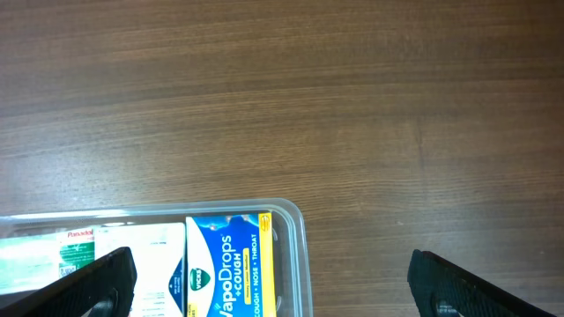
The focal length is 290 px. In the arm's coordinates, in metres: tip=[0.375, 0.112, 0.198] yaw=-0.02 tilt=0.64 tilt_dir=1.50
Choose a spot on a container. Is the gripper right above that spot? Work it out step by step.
Container: pixel (26, 224)
Spot straight below the gripper: (271, 234)
Offset right in the image ≈ -0.257 m
Offset up in the image ≈ 0.005 m
Image right, in the arm's axes = (cos(yaw), sin(yaw)) = (cos(-0.02), sin(-0.02)) = (1.000, -0.020)
Image up, in the arm's axes = (-sin(yaw), cos(yaw)) = (0.020, 1.000)
Move = offset right × image right + offset up × image up = -0.257 × (1.000, -0.020) + 0.005 × (0.020, 1.000) = (-0.257, 0.010) m
Goal = tip + move = (0.375, 0.112) + (-0.257, 0.010) = (0.118, 0.122) m
Length of the move = √((-0.257)² + 0.010²) = 0.257 m
Lined up (within 0.02 m)? 0.257 ≥ 0.02, so no
